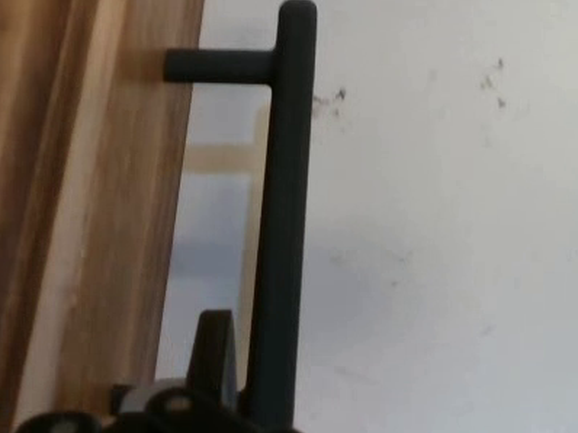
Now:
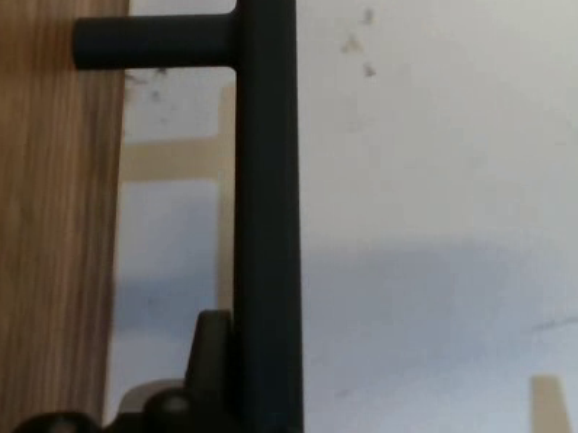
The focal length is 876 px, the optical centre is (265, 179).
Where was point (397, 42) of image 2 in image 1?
[523, 83]
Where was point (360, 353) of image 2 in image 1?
[494, 304]
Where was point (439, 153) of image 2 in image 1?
[555, 165]
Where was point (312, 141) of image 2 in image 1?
[458, 151]
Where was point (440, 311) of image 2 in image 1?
[555, 278]
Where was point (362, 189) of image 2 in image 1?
[496, 188]
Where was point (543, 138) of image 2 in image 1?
out of view
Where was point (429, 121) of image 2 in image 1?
[547, 141]
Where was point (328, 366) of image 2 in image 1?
[470, 312]
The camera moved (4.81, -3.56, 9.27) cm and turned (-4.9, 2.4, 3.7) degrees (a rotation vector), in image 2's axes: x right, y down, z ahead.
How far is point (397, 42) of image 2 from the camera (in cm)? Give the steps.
Same point in image 1: (523, 83)
Lens distortion: small
Without the rotation = (523, 83) rotated by (4.9, -2.4, -3.7) degrees = (478, -8)
Disparity in x = 478 - 397 = 81 px
Pixels from centre = 478 - 265 = 213 px
Depth = (focal length × move right - pixels from centre × move ahead) / disparity = (876 × 4.81 - 213 × 9.27) / 81 = (4213.56 - 1974.51) / 81 = 2239.05 / 81 = 27.6 cm
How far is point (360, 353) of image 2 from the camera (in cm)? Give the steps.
Same point in image 1: (494, 304)
Lens distortion: small
Without the rotation = (494, 304) rotated by (4.9, -2.4, -3.7) degrees = (459, 214)
Disparity in y = 214 - 353 = -139 px
Pixels from centre = 214 - 179 = 35 px
Depth = (focal length × move down - pixels from centre × move ahead) / disparity = (876 × (-3.56) - 35 × 9.27) / (-139) = (-3118.56 - 324.45) / (-139) = -3443.01 / (-139) = 24.8 cm
